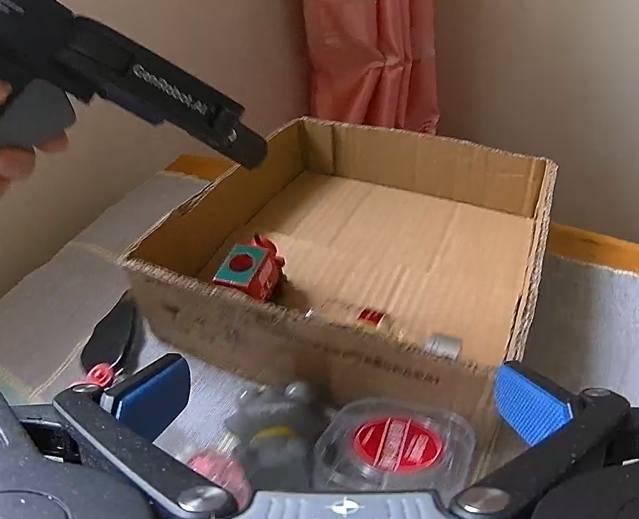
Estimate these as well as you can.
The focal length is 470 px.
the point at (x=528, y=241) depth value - 38.6 centimetres
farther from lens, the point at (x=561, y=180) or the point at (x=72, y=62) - the point at (x=561, y=180)
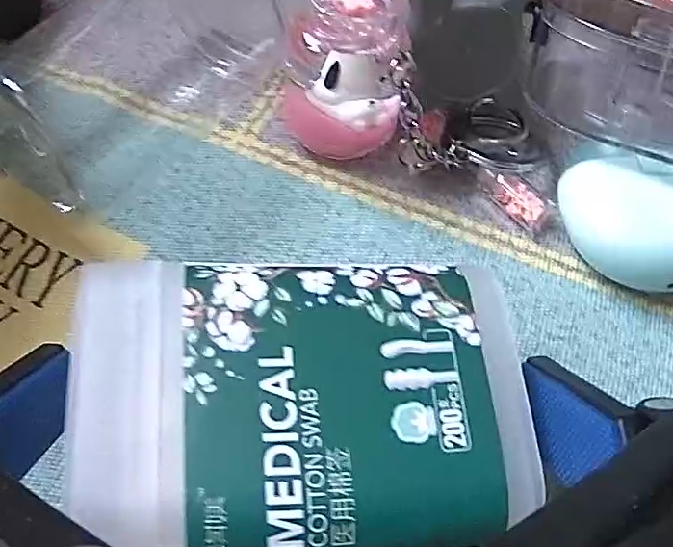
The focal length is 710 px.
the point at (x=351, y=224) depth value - 19.5 centimetres
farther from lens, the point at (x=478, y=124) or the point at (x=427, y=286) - the point at (x=478, y=124)
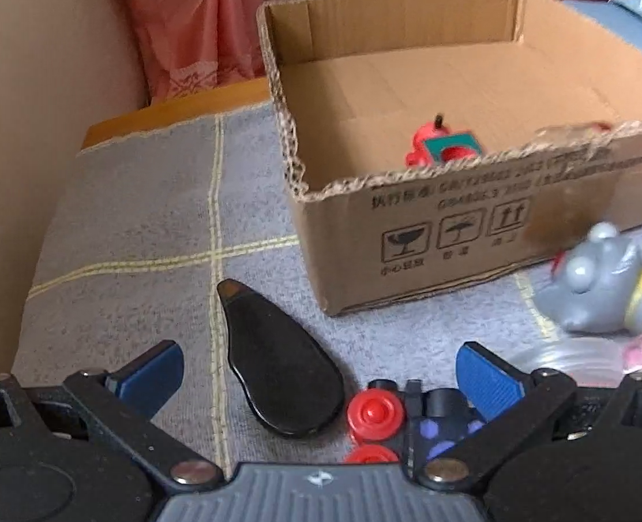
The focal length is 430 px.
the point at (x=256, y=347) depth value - 18.3 centimetres
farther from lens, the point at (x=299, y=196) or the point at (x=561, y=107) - the point at (x=561, y=107)
